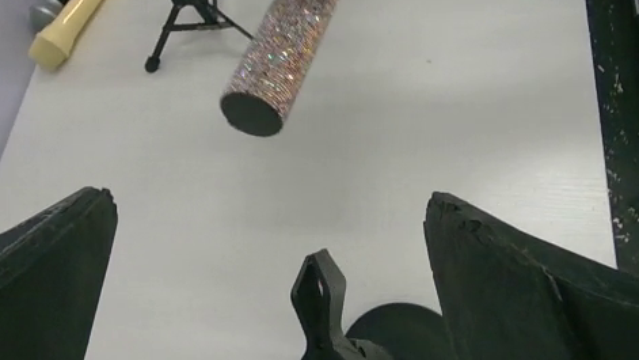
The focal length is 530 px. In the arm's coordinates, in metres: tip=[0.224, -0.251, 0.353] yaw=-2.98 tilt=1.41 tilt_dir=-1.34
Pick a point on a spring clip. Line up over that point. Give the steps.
Spring clip: pixel (323, 352)
Where the gripper would land: (434, 351)
Offset right in the picture ~ -0.022 m
Offset up in the picture ~ -0.025 m
Picture right, in the arm's axes = (cos(yaw), sin(yaw)) = (cos(-2.98), sin(-2.98)) = (-0.987, -0.161)
Picture up, in the arm's axes = (-sin(yaw), cos(yaw)) = (0.161, -0.987)
Move = offset right * picture right + offset up * picture up = -0.022 * (-0.987, -0.161) + (-0.025) * (0.161, -0.987) = (0.018, 0.028) m
Target = tip + move = (0.224, -0.251) + (0.018, 0.028) = (0.242, -0.223) m
Distance to move = sqrt(0.018**2 + 0.028**2) = 0.033 m
Already lined up (within 0.02 m)? 0.033 >= 0.02, so no
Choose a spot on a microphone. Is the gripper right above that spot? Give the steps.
Microphone: pixel (286, 40)
Where the gripper would land: (434, 351)
Offset right in the picture ~ -0.031 m
Offset up in the picture ~ 0.144 m
Picture right, in the arm's axes = (cos(yaw), sin(yaw)) = (cos(-2.98), sin(-2.98)) = (-0.987, -0.161)
Picture up, in the arm's axes = (-sin(yaw), cos(yaw)) = (0.161, -0.987)
Move = offset right * picture right + offset up * picture up = -0.031 * (-0.987, -0.161) + 0.144 * (0.161, -0.987) = (0.054, -0.137) m
Target = tip + move = (0.224, -0.251) + (0.054, -0.137) = (0.278, -0.388) m
Distance to move = sqrt(0.054**2 + (-0.137)**2) = 0.147 m
Lined up (within 0.02 m)? 0.147 >= 0.02, so no
